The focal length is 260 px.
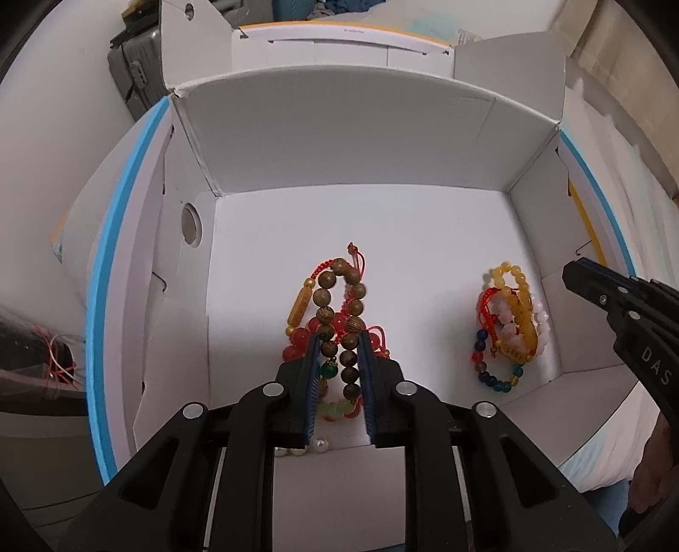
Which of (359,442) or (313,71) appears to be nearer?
(313,71)

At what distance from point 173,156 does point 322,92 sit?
0.11 m

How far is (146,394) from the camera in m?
0.09

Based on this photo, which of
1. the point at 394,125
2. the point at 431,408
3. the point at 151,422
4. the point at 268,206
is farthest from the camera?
the point at 268,206

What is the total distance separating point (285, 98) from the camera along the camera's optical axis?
0.463 ft

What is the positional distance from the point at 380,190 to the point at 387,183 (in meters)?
0.01

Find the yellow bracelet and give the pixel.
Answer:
[515, 297]

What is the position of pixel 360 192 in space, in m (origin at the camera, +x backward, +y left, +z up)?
(-0.232, -0.021, 0.080)

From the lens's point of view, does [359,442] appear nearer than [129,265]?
No

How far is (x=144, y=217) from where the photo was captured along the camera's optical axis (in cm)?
10.1

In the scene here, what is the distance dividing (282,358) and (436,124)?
0.696ft

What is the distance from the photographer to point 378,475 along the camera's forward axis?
0.15 meters

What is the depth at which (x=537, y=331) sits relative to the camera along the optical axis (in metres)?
0.20

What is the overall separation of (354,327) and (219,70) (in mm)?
307

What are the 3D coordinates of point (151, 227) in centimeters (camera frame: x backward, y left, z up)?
(-10.9, 9.7, 2.7)

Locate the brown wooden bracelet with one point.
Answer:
[339,306]

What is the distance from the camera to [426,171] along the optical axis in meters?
0.23

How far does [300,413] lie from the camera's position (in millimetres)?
66

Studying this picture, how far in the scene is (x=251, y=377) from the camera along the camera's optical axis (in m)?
0.17
